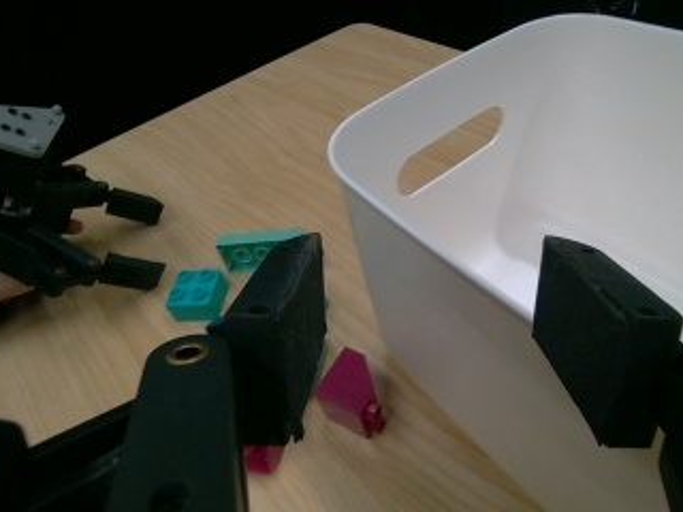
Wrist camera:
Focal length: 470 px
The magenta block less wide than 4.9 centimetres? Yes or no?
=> Yes.
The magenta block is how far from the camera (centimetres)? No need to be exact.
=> 24 centimetres.
